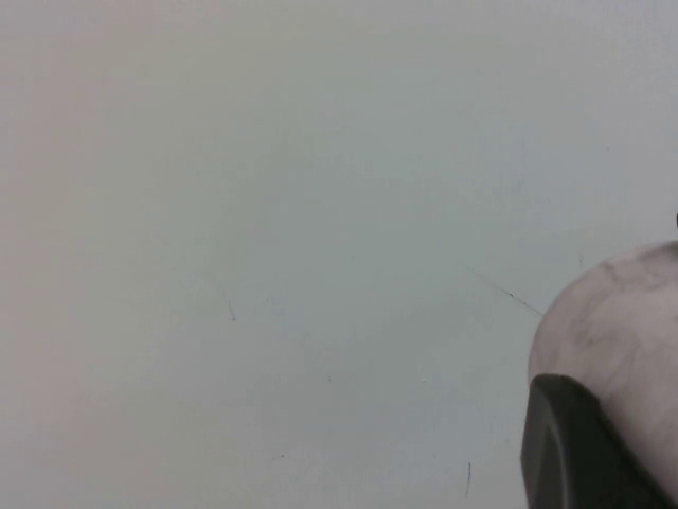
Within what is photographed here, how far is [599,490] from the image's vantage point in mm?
79

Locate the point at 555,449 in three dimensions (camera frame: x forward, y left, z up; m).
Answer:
(0.097, -0.032, -0.028)

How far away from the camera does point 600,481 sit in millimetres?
81

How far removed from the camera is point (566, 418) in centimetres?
9.7

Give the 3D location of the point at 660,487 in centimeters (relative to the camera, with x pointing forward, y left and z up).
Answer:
(8.2, -4.0, -2.8)

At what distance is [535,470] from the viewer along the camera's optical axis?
11.2 centimetres

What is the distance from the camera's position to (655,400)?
0.328 feet

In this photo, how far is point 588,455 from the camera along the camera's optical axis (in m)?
0.086

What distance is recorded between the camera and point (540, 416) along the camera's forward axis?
0.110m

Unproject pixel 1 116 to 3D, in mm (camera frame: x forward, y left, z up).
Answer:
(256, 134, 57)

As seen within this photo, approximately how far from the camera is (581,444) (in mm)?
89

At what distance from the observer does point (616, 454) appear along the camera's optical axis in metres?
0.087
